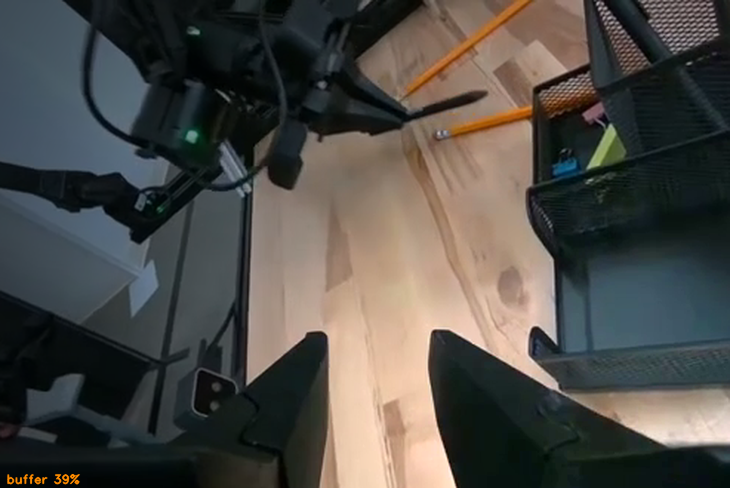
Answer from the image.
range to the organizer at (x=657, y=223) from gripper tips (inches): 9.2
